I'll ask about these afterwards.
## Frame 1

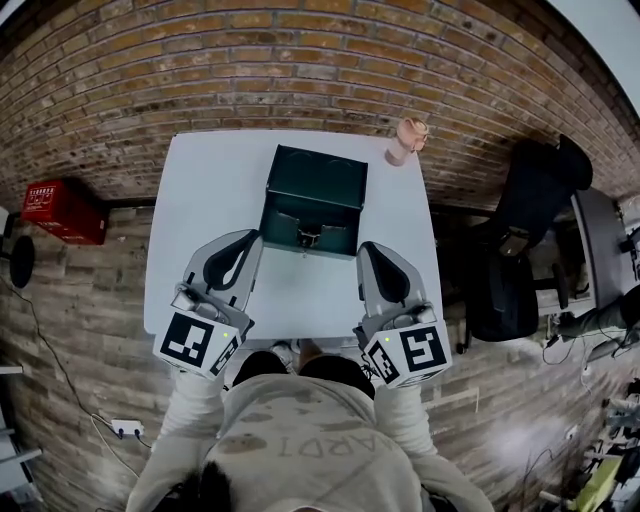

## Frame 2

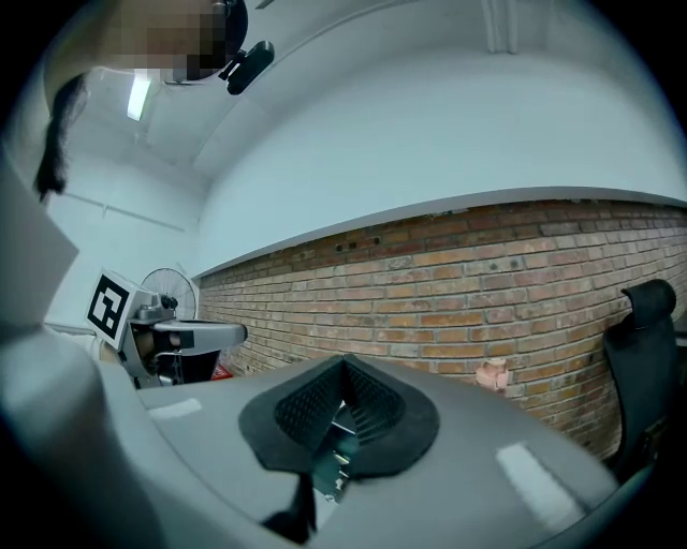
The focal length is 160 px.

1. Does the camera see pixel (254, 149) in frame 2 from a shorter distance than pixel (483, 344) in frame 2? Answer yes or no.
No
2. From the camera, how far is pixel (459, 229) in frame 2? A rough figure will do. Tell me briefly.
Depth: 56 centimetres.
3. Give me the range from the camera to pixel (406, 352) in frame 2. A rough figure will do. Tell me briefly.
The depth is 58 centimetres.
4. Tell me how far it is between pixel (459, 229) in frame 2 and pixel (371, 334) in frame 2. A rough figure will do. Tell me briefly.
That's roughly 57 centimetres.
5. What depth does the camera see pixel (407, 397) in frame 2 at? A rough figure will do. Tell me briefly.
Maybe 6 centimetres.
